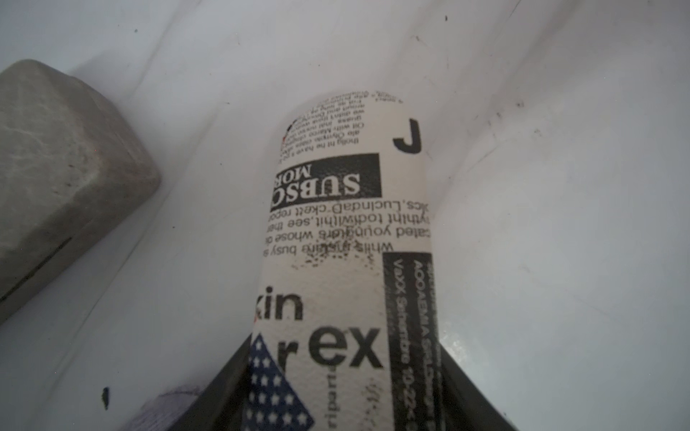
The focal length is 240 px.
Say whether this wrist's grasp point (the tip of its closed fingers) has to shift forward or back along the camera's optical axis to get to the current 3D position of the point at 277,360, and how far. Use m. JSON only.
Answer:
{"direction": "back", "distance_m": 0.035}

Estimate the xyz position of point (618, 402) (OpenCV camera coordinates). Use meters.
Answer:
(0.130, 0.084, 0.113)

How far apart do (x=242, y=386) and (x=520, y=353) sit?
126 mm

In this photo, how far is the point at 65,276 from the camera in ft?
0.408

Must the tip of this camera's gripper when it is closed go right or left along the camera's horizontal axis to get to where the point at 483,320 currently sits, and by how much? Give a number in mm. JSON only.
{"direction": "right", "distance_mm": 69}

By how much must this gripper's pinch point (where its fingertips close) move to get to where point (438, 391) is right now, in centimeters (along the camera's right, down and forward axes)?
(2.4, -0.8, -3.5)

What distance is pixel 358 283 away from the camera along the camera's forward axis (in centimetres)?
6.2

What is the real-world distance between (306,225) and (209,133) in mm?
93

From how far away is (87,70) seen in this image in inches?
5.23

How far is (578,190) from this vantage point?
0.121 metres

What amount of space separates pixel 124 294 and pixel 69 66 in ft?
0.399

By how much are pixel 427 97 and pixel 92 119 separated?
0.161 metres

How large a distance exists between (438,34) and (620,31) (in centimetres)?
9.7

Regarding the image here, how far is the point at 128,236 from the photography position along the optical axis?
125 millimetres

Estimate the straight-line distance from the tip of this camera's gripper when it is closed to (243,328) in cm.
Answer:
5.5

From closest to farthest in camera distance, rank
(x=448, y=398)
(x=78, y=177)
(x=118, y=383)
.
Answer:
1. (x=448, y=398)
2. (x=78, y=177)
3. (x=118, y=383)

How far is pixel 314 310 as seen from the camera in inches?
2.42

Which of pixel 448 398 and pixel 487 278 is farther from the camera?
pixel 487 278

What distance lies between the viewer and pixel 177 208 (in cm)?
12.6

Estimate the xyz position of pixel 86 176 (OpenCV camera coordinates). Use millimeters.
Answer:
(-104, -13, 98)

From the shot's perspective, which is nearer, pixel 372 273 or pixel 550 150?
pixel 372 273

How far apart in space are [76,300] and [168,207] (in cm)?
6.3

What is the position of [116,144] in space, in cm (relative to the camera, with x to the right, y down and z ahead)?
(-10.5, -2.8, 11.2)

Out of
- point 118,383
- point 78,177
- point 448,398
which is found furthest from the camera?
point 118,383

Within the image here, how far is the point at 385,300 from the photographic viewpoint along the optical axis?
61 millimetres

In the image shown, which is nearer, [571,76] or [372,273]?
[372,273]

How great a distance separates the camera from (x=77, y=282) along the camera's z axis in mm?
124
